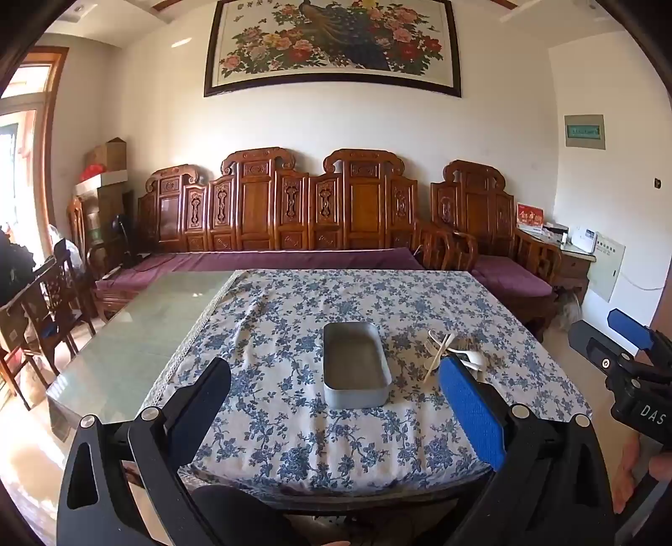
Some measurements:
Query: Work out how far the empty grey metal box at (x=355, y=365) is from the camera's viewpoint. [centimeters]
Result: approx. 54.6 cm
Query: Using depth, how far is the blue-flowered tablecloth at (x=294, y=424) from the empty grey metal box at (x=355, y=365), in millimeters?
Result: approx. 197 mm
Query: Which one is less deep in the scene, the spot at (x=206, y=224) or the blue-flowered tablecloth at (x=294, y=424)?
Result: the blue-flowered tablecloth at (x=294, y=424)
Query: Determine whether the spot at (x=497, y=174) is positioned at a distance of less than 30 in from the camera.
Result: no
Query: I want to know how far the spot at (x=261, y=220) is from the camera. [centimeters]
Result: approx. 161.7 cm
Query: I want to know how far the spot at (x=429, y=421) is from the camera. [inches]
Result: approx. 15.8 in
